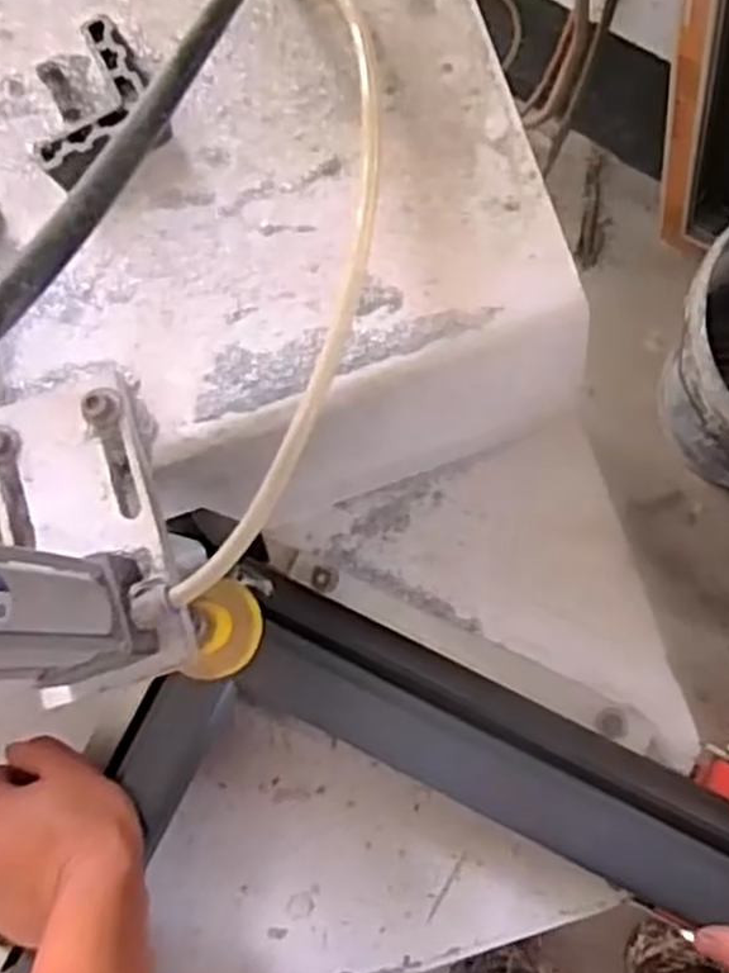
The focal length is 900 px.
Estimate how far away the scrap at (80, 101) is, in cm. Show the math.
Edges: (123, 35), (32, 155)
Actual span: about 7.1 cm
Apparent span = sqrt((123 - 32)^2 + (155 - 35)^2) = 151 px
Distance = focal length * actual span / apparent span = 900 * 7.1 / 151 = 42.3 cm
